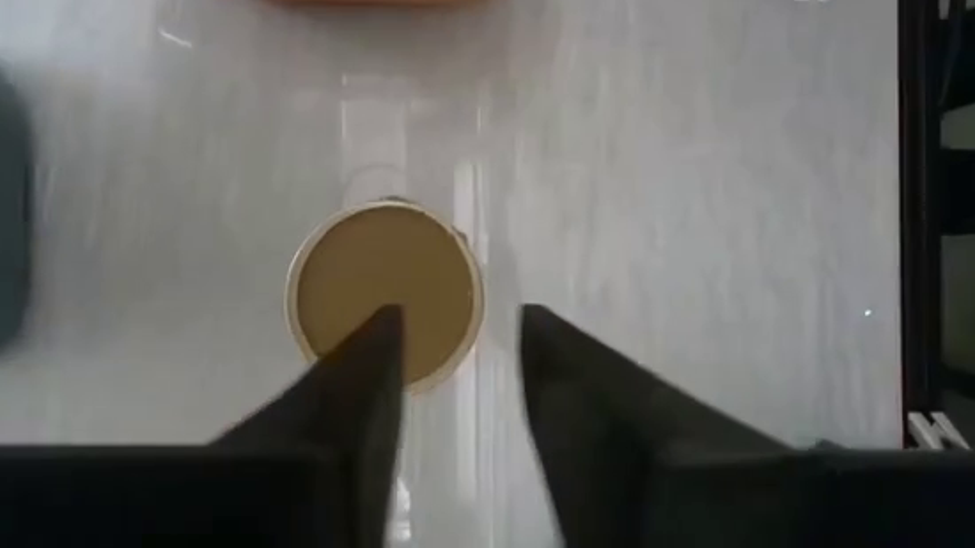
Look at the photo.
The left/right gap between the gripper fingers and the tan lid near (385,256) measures two centimetres left.
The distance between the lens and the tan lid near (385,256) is seventeen centimetres.
